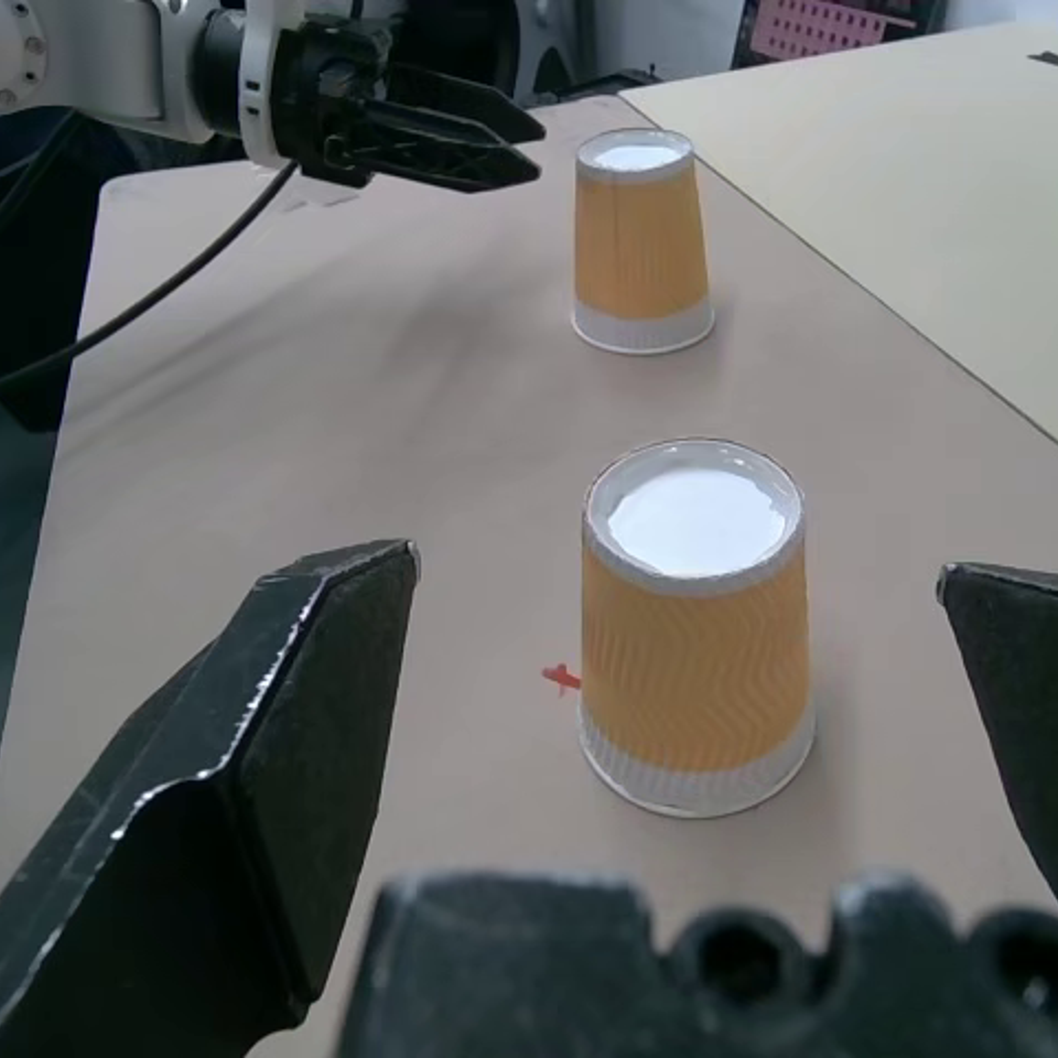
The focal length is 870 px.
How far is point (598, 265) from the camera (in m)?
0.389
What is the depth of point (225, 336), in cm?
43.2
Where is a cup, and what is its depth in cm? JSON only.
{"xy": [695, 699], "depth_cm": 20.9}
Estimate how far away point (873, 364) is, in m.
0.403
